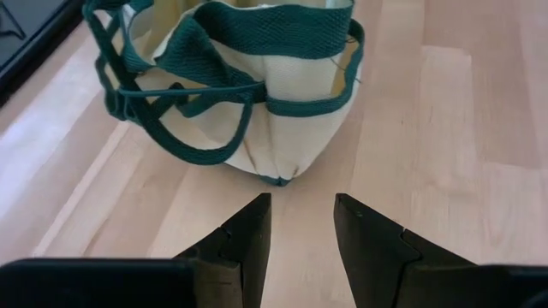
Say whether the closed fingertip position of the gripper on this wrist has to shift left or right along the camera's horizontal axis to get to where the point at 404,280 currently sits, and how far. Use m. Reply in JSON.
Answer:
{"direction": "right", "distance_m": 0.017}

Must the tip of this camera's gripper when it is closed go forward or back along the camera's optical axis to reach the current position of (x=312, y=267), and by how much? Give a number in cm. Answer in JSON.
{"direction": "forward", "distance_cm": 8.9}

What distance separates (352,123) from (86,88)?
28.8cm

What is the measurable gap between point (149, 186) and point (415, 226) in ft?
0.718

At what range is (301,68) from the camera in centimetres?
11.8

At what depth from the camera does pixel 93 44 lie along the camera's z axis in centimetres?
34.0

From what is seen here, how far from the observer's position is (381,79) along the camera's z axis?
0.276 metres

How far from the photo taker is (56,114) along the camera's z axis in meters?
0.289

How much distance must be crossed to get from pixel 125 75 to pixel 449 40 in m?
0.316

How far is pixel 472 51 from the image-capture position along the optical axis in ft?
0.929

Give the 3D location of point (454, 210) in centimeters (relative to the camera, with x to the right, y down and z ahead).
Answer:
(13.5, 4.1, 20.8)

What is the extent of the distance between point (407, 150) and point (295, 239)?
12.2 centimetres

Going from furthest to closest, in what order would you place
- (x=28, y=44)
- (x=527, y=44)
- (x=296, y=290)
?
(x=28, y=44)
(x=527, y=44)
(x=296, y=290)

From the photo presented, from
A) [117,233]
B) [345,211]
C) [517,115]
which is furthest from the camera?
[517,115]

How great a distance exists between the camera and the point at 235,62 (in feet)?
0.408

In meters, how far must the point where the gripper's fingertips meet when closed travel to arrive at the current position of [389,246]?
0.048

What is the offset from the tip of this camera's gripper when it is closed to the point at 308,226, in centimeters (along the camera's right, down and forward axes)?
(1.4, 3.4, 10.3)

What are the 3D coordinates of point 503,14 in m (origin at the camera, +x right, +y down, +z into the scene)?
(0.252, -0.157, 0.305)

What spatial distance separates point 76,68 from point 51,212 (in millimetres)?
180

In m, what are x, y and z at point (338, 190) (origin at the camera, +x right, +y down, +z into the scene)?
(0.050, 0.027, 0.224)

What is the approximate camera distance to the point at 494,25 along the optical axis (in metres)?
0.299

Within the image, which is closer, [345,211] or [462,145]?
[345,211]

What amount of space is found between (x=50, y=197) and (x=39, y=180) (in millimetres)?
24

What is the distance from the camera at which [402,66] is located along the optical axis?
0.282m

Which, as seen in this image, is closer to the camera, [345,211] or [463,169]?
[345,211]

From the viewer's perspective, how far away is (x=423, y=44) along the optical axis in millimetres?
294

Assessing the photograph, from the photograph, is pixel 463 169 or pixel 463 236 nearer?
pixel 463 236
